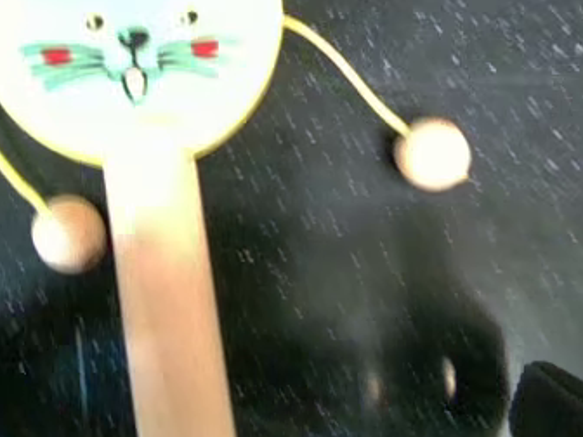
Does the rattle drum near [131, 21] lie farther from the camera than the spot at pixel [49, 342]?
no
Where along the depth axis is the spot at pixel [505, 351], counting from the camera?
11.1 centimeters
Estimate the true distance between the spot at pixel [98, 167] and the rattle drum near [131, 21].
3.2 centimeters
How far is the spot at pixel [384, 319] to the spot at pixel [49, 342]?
6.2 centimeters
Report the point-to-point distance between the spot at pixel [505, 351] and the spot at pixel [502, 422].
1.3 centimeters
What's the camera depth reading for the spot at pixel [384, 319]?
10.8 centimeters
